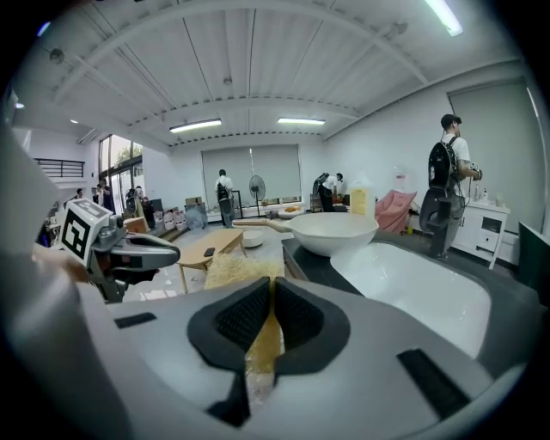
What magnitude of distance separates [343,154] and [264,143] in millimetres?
2734

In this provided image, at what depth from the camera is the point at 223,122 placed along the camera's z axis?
117.75 inches

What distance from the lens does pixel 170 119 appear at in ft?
6.927

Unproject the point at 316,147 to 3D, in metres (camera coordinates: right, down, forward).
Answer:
(1.646, -2.674, 4.600)

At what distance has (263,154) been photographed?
14.249 ft

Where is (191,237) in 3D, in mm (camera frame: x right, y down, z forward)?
(-2281, 602, 3170)

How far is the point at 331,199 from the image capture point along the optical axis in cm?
365.2

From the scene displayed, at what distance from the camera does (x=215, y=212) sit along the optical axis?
4.288 meters

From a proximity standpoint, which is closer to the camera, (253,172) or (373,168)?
(373,168)

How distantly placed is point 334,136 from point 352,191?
4704mm

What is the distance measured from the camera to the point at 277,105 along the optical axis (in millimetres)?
2312

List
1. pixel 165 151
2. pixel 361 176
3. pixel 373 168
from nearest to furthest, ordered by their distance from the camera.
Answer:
pixel 361 176
pixel 373 168
pixel 165 151

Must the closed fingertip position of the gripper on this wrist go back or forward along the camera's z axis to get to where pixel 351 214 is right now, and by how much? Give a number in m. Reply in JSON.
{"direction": "forward", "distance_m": 0.408}

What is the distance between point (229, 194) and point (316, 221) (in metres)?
3.145

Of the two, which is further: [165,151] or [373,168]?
[165,151]

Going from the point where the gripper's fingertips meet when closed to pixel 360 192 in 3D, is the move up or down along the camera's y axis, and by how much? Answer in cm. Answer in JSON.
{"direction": "up", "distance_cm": 14.9}

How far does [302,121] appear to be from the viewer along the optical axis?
9.076 feet

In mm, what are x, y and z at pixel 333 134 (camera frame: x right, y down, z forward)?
(2087, -2861, 3897)

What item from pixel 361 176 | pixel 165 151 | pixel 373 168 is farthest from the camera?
pixel 165 151

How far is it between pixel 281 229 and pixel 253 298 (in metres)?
0.369

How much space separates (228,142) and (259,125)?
1266 mm

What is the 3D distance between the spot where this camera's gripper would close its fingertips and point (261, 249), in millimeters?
2205

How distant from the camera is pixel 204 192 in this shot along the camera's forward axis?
415.1cm

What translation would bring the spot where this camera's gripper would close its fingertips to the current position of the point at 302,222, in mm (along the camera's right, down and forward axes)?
(124, -26, 435)

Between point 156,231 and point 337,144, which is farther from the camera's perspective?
point 337,144

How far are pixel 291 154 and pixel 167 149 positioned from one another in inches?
177.65

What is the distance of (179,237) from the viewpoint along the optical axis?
3177mm
